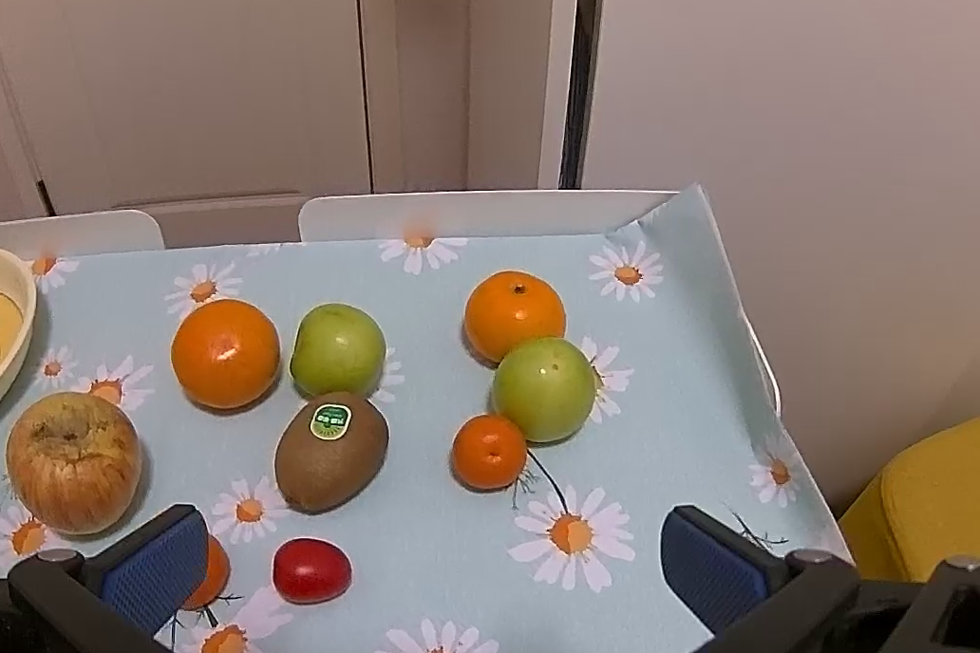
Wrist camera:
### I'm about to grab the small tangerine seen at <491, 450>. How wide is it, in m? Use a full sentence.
The small tangerine seen at <491, 450> has a width of 0.037 m.

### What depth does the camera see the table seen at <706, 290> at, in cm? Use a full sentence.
The distance between the lens and the table seen at <706, 290> is 41.7 cm.

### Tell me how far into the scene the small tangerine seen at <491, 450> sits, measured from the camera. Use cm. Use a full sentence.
The small tangerine seen at <491, 450> appears at a camera distance of 34.1 cm.

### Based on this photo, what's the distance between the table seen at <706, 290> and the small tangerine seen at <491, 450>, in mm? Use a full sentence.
The 3D distance between the table seen at <706, 290> and the small tangerine seen at <491, 450> comes to 182 mm.

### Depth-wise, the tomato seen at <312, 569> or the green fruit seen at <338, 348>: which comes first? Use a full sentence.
Of the tomato seen at <312, 569> and the green fruit seen at <338, 348>, nearest the camera position is the tomato.

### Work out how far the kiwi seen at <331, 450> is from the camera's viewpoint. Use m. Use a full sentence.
From where the picture was taken, the kiwi seen at <331, 450> is about 0.335 m away.

